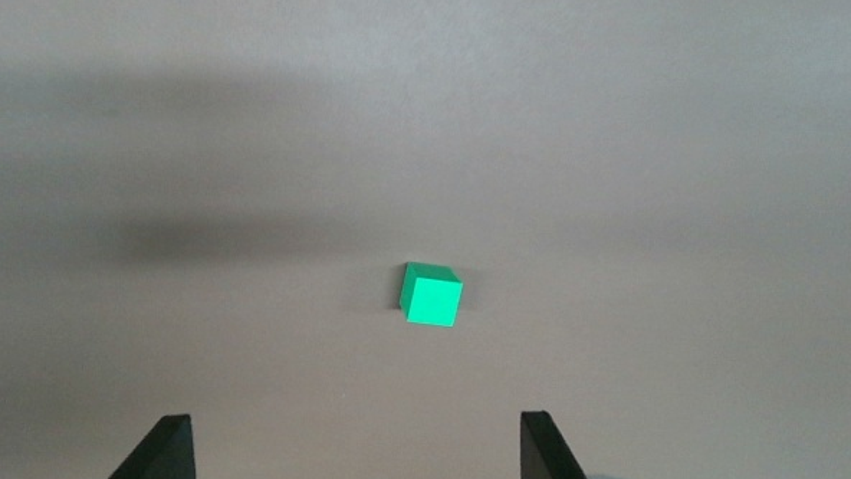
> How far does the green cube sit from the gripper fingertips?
9.4 inches.
